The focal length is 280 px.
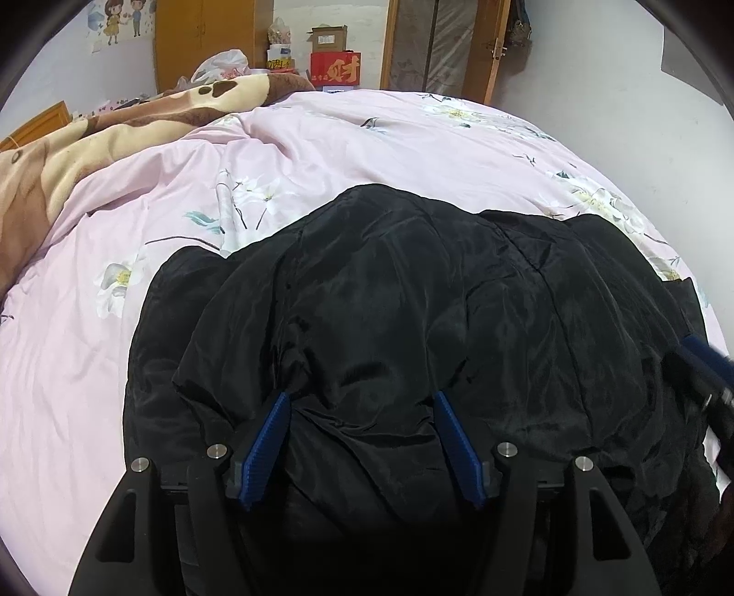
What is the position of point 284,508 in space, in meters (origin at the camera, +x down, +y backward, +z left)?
(0.069, -0.087, 0.030)

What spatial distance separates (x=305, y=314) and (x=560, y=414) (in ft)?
0.435

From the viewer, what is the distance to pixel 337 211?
150 millimetres

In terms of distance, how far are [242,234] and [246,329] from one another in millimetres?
170

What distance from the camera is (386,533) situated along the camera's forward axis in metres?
0.082

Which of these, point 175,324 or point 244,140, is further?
point 244,140

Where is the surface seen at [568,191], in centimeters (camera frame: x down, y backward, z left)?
(-21.9, -34.9, -34.2)

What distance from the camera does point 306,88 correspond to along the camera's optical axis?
0.672m

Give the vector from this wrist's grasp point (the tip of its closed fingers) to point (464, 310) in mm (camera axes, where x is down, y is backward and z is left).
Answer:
(-40, -3, -49)

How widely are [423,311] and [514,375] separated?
0.054 metres

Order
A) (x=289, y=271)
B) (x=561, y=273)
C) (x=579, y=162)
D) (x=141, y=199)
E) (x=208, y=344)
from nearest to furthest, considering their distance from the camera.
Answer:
1. (x=208, y=344)
2. (x=289, y=271)
3. (x=561, y=273)
4. (x=141, y=199)
5. (x=579, y=162)

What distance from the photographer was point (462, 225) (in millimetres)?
171

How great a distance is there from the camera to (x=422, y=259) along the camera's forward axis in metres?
0.140

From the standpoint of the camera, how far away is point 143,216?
0.915 feet

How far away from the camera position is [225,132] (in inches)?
17.23

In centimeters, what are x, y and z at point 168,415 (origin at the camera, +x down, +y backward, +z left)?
(4.2, -10.0, 8.7)

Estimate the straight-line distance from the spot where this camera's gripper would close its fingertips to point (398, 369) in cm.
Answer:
2.6

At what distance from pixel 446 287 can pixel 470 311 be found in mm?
17

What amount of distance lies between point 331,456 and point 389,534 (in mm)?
38

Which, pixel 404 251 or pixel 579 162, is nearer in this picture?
pixel 404 251

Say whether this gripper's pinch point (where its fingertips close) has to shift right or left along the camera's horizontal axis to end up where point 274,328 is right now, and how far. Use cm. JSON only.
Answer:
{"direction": "left", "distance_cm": 3.9}

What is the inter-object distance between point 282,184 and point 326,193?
58 millimetres

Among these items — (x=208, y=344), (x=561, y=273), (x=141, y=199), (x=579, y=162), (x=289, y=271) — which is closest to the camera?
(x=208, y=344)

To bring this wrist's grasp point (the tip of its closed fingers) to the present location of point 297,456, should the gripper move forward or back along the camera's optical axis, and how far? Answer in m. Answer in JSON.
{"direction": "back", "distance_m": 0.033}

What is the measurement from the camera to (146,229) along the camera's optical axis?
256 millimetres

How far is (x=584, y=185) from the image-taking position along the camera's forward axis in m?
0.367

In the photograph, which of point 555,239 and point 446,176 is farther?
point 446,176
